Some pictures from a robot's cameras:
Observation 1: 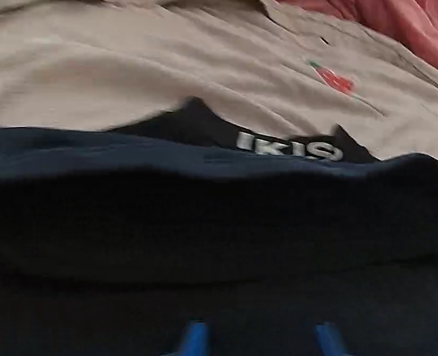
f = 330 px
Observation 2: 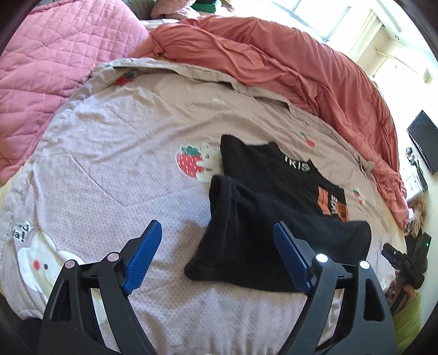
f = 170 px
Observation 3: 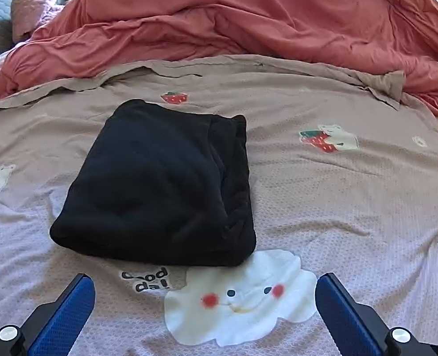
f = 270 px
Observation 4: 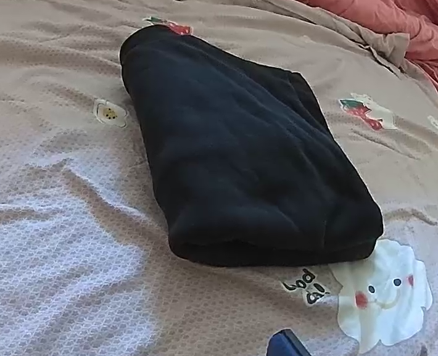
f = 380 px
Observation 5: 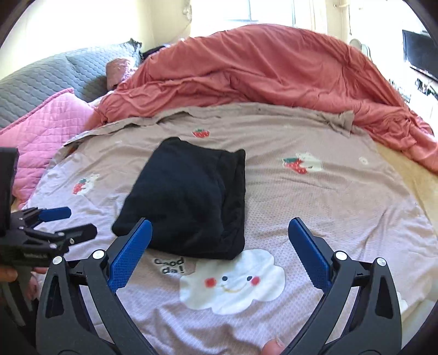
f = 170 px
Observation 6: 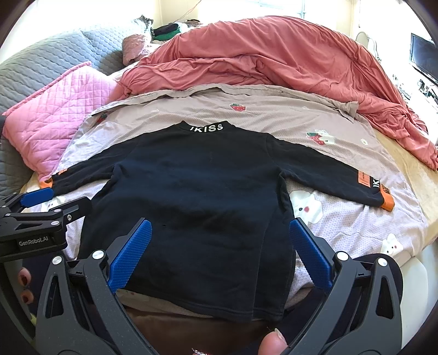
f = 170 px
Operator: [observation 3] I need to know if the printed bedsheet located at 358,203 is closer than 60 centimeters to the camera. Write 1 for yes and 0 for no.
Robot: 1
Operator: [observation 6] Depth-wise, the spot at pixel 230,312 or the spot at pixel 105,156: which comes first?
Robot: The spot at pixel 230,312.
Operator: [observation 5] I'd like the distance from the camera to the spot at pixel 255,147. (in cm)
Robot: Approximately 42.7 centimeters.
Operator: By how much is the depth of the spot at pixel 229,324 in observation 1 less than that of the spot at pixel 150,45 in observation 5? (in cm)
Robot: 187.9 centimeters.
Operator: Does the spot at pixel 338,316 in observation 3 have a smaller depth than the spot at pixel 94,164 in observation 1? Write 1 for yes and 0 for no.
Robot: 1
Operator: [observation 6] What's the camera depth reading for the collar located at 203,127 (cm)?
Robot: Approximately 46.9 centimeters.
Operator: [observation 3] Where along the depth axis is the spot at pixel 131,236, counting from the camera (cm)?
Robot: Approximately 23.1 centimeters.
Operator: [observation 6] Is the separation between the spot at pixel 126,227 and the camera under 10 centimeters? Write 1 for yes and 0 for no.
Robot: 0
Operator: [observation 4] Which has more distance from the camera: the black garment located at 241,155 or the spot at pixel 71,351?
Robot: The black garment located at 241,155.
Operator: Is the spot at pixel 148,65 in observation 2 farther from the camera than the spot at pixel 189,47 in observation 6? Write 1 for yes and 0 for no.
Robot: 0
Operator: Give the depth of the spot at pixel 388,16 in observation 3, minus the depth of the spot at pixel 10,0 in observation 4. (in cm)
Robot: 18.4 centimeters.
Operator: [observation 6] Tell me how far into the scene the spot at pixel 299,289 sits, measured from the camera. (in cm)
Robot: Approximately 19.6 centimeters.
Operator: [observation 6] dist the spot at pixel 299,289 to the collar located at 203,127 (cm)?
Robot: Approximately 45.1 centimeters.
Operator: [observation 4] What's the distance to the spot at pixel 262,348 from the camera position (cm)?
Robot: Approximately 22.3 centimeters.
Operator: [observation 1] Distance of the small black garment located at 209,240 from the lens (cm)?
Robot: Approximately 15.0 centimeters.
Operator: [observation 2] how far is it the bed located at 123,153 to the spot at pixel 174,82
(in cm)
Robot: Approximately 25.5 centimeters.
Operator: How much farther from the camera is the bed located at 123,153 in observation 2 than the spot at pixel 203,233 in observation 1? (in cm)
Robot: 9.0 centimeters.
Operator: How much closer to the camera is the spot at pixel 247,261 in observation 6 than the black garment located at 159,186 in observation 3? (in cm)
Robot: 3.8 centimeters.
